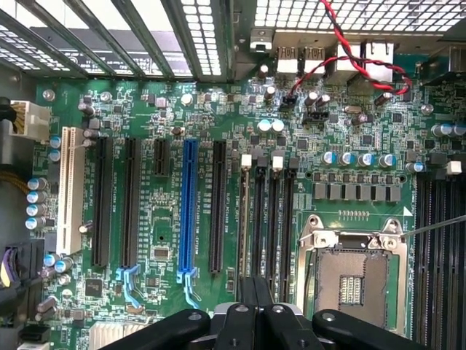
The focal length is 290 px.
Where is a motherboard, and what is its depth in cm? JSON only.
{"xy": [185, 189], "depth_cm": 19.9}
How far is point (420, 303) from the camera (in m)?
0.200
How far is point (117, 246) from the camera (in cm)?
20.4
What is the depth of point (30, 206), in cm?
19.8
